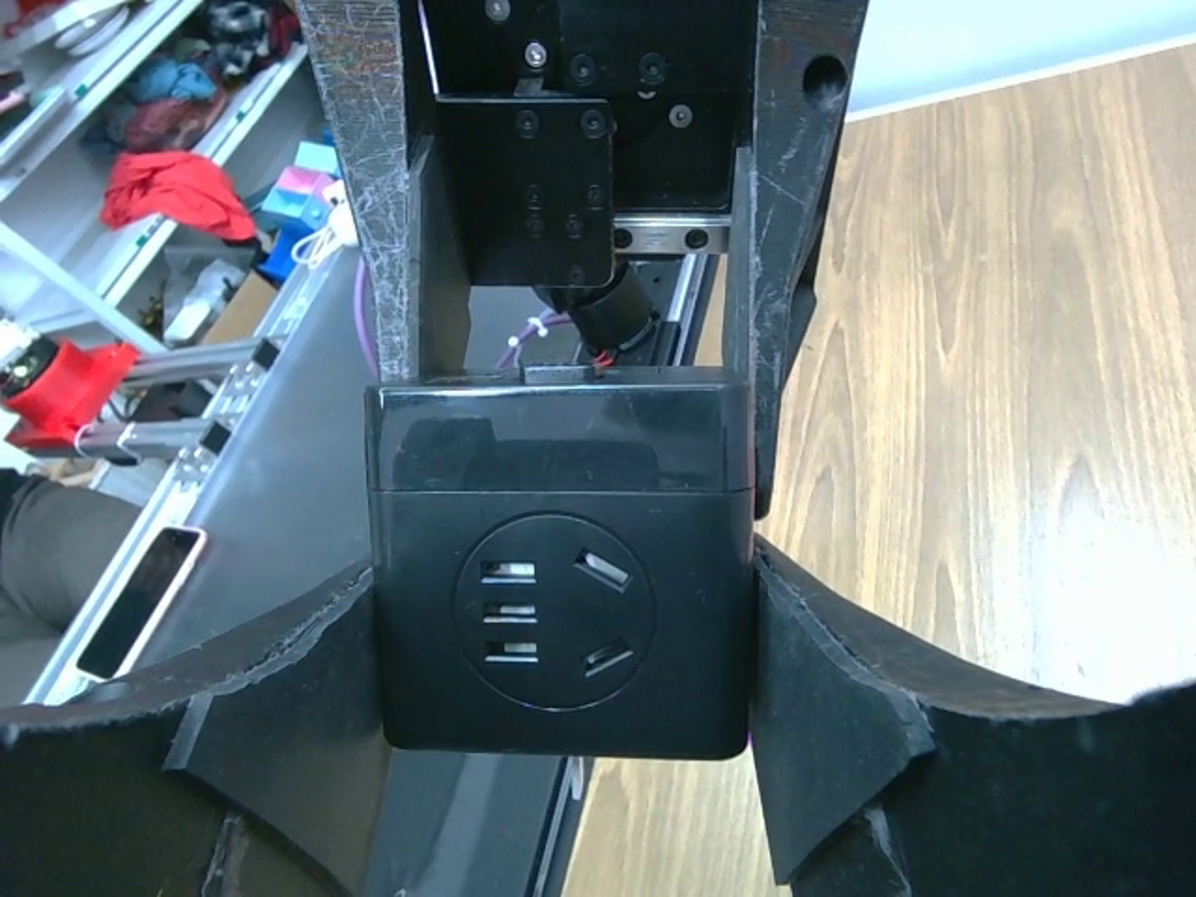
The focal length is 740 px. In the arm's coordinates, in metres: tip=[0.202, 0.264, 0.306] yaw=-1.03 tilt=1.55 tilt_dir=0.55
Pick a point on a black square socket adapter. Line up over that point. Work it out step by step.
Black square socket adapter: at (563, 509)
Going straight down, the gripper lands at: (821, 834)
Gap right in the image ~ 0.014 m (measured in the arm's xy plane; from this camera angle, the point appears left of the landing spot)
Gap up in the image ~ -0.017 m (measured in the arm's xy plane; from this camera angle, the point appears above the landing spot)
Image right, in the arm's axes = (cos(yaw), sin(yaw)) = (cos(-1.03), sin(-1.03)) = (0.515, -0.857)
Image up, in the arm's axes = (-sin(yaw), cos(yaw)) = (0.857, 0.515)
Move = gap right * image right + gap up * image up = 0.014 * (0.515, -0.857) + (-0.017) * (0.857, 0.515) = (-0.007, -0.021) m
Target = tip + move = (0.202, 0.264) + (-0.007, -0.021) = (0.195, 0.243) m
Length of the move = sqrt((-0.007)**2 + (-0.021)**2) = 0.022 m
Already lined up (within 0.02 m)? 0.022 >= 0.02, so no
